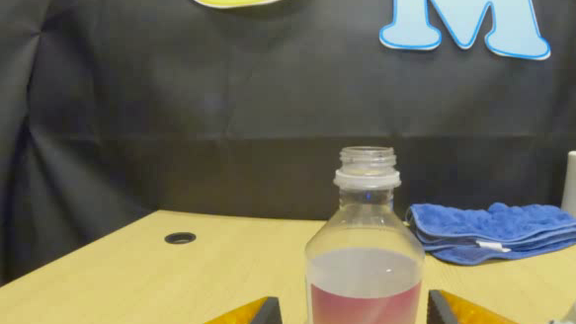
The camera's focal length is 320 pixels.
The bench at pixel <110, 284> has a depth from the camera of 34.9 cm.
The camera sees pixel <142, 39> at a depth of 64.0 cm.
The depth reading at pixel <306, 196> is 60.2 cm.
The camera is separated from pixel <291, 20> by 57.8 cm.
